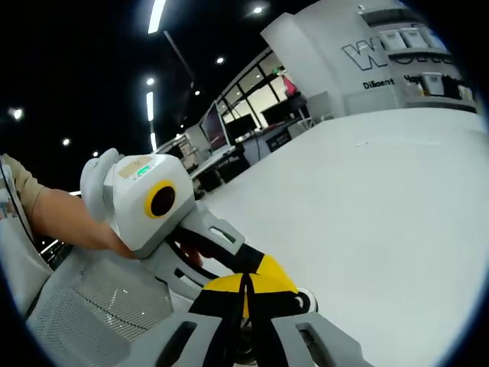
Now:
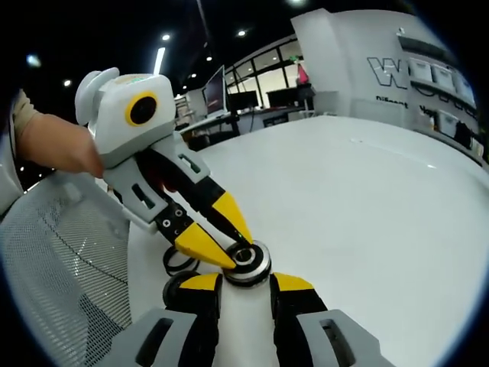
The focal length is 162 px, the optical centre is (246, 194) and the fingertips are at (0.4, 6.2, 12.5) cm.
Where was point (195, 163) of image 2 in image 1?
[228, 232]
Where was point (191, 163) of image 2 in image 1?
[223, 232]
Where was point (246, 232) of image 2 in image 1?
[290, 285]
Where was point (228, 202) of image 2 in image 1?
[270, 265]
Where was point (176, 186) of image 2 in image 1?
[214, 256]
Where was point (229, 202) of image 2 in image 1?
[271, 264]
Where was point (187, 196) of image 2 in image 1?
[228, 265]
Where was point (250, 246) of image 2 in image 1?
[297, 295]
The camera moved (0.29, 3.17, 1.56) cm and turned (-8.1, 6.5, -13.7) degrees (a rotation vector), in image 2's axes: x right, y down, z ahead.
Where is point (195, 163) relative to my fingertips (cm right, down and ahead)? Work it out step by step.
Match in image 1: (228, 232)
Lens distortion: too large to triangulate
Depth by eye: about 13.4 cm
Right of the camera: about -4.4 cm
Down from the camera: about -2.7 cm
Offset = (right, down, depth) - fingertips = (-4.4, -2.7, 13.4) - (0.4, 6.2, 12.5) = (-4.8, -8.9, 0.9) cm
Between the fingers? no
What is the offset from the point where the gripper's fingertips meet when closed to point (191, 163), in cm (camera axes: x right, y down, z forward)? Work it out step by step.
Match in image 1: (223, 232)
Lens distortion: too large to triangulate
Depth by eye: about 13.4 cm
Right of the camera: about -4.8 cm
Down from the camera: about -2.7 cm
Offset = (right, down, depth) - fingertips = (-4.8, -2.7, 13.4) - (0.4, 6.2, 12.5) = (-5.2, -8.9, 0.9) cm
Between the fingers? no
